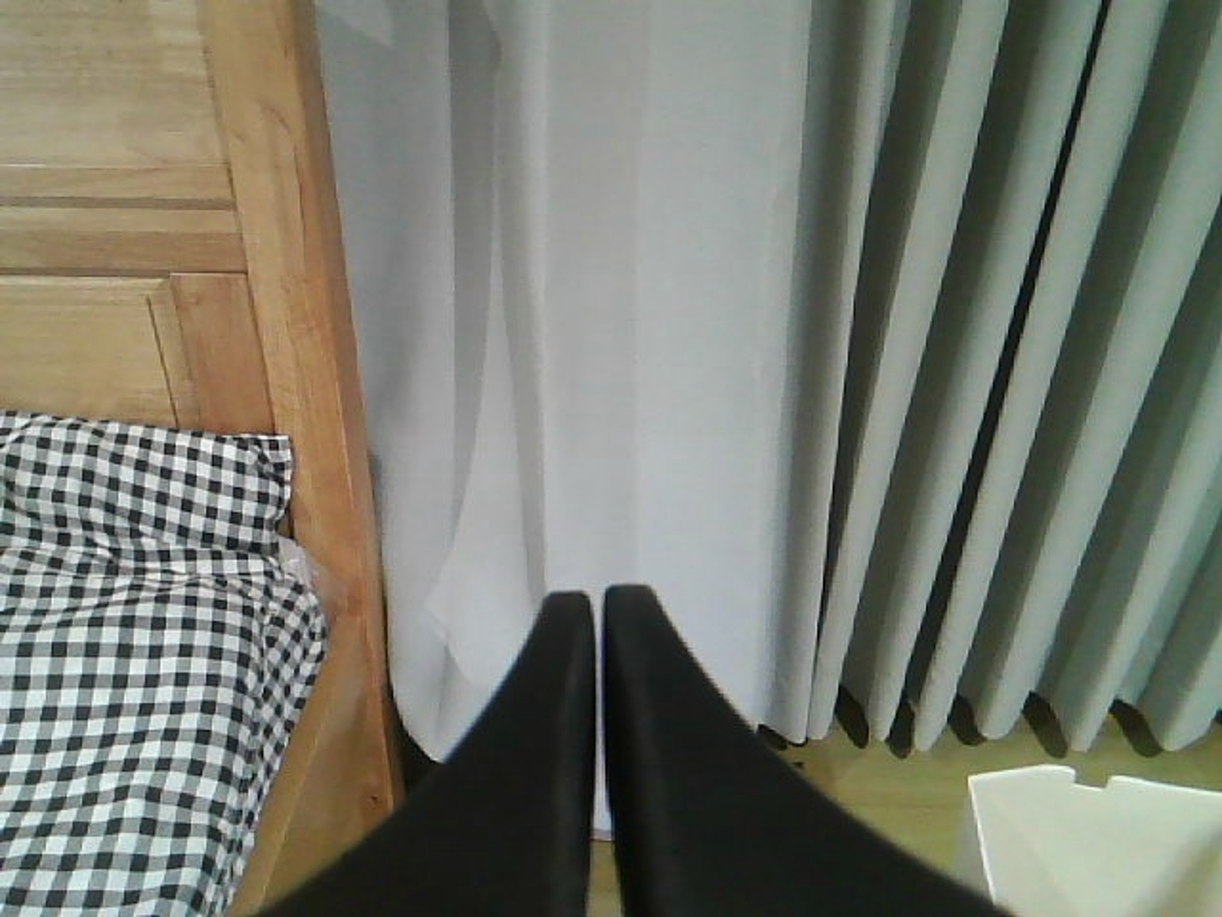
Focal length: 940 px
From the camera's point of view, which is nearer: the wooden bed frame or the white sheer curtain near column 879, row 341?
Looks like the wooden bed frame.
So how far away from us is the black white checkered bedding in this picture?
65.5 cm.
